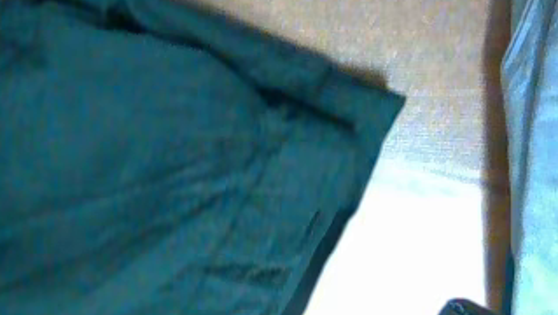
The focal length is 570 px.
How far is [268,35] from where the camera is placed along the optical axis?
362 millimetres

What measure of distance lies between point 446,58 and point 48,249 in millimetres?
286

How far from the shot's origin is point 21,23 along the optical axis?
323 millimetres

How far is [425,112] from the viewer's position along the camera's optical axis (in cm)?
39.2

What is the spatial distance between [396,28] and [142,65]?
16.3cm

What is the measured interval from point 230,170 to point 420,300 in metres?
0.160

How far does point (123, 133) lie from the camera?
1.146 feet

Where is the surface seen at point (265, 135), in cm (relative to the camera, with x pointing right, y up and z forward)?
(-1.0, 1.4, 36.7)

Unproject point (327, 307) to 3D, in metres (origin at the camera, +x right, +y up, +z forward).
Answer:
(0.030, -0.100, 0.404)

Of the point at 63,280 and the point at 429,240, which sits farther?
the point at 429,240

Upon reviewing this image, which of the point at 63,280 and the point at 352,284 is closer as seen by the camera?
the point at 63,280

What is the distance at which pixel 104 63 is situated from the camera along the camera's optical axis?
13.25 inches

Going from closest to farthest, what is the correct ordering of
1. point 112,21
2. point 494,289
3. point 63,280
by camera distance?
point 112,21
point 63,280
point 494,289

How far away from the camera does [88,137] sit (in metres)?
0.345

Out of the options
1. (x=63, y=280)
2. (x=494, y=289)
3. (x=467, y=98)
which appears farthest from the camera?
(x=494, y=289)

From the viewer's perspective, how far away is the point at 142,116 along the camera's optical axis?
350mm

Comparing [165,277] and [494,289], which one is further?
[494,289]

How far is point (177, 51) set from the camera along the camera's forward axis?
34.5 centimetres

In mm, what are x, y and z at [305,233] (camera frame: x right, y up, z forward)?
(15, -49, 387)

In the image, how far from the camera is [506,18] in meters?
0.392

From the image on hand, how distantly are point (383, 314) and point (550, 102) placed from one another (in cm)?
17.0

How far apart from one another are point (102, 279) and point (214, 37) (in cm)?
17.3

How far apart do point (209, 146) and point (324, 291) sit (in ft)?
0.419
